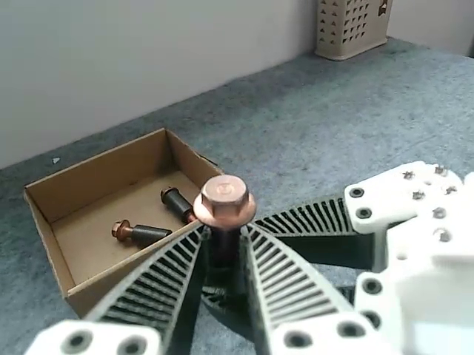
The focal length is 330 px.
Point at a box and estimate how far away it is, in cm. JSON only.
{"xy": [76, 203], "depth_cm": 35.2}
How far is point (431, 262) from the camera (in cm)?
9.5
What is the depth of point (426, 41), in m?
0.857
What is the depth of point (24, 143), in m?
0.436
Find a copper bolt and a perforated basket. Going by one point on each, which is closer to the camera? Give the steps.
Copper bolt: at (224, 205), depth ≈ 10.4 cm
Perforated basket: at (352, 26), depth ≈ 57.8 cm
Depths: 10.4 < 57.8
Closer: copper bolt
